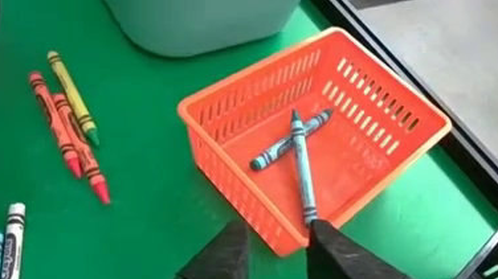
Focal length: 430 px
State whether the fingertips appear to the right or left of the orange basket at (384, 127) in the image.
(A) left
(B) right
A
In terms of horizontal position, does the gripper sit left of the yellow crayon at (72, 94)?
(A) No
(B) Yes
A
